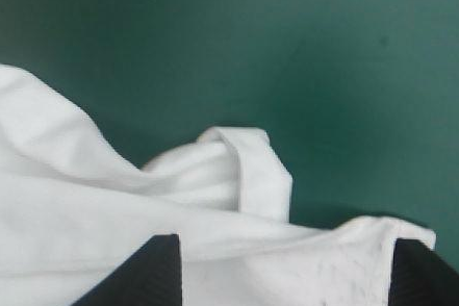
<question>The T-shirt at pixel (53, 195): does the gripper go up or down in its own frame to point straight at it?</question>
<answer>down</answer>
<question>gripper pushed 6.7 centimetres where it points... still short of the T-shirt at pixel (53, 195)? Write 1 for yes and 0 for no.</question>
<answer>1</answer>
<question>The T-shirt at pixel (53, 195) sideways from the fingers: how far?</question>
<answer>10.4 centimetres to the left</answer>
